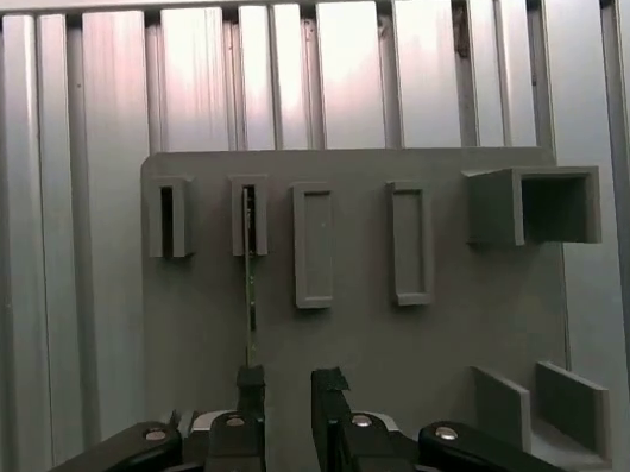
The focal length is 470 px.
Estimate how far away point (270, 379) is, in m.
0.23
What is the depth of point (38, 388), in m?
0.23
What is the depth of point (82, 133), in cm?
23.9
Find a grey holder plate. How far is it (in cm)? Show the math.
Location: (375, 288)
Opposite edges: (145, 320), (565, 312)
Span in pixels = sqrt((565 - 145)**2 + (320 - 312)**2) = 420 px
Physical span ~ 20.7 cm
Depth = focal length * physical span / span in pixels = 470 * 20.7 / 420 = 23.2 cm
